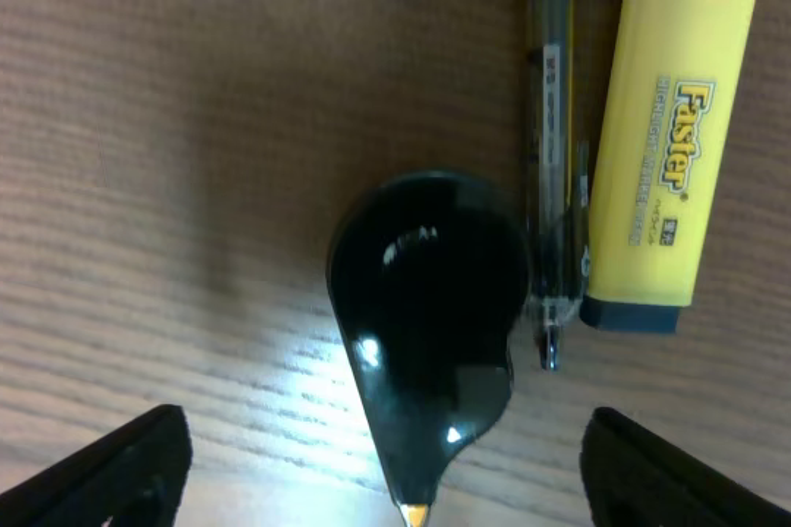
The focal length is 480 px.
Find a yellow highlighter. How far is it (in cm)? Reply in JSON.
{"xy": [681, 37], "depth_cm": 9.4}
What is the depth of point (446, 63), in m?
0.110
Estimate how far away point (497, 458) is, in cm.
13.4
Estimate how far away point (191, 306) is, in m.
0.127
